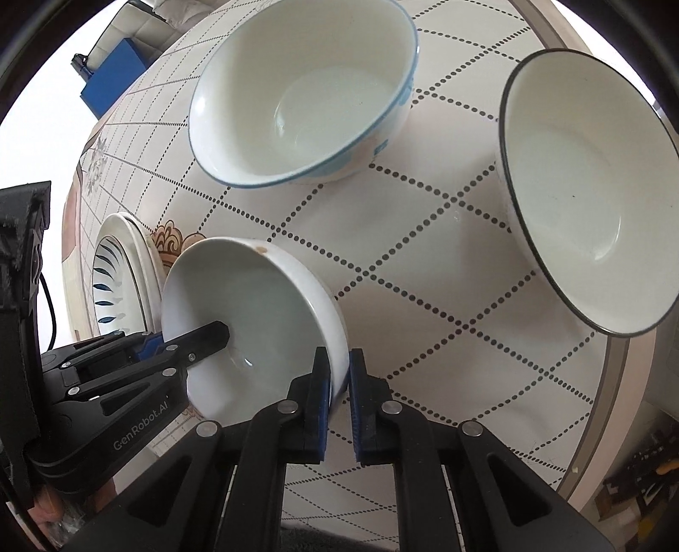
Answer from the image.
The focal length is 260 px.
### What's the extra depth of the blue-rimmed bowl @ (x=297, y=94) beyond the point at (x=526, y=128) in mm? Number only.
45

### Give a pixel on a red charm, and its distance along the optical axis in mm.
No red charm visible.

